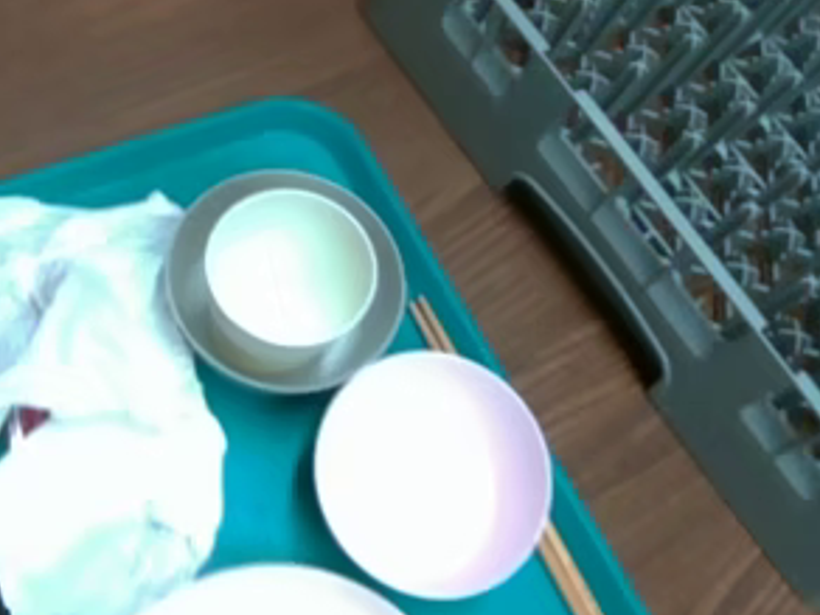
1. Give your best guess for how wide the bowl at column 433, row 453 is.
The estimated width of the bowl at column 433, row 453 is 11.7 cm.
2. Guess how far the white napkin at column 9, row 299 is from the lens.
Looking through the camera, the white napkin at column 9, row 299 is about 42.3 cm away.
